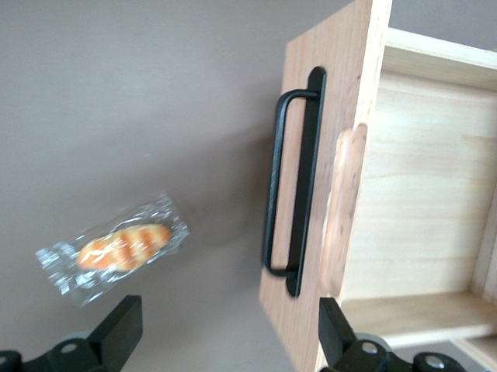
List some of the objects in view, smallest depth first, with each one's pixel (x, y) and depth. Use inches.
1. wooden cabinet: [402, 227], 14.7 in
2. plastic wrapped bread: [84, 266], 17.4 in

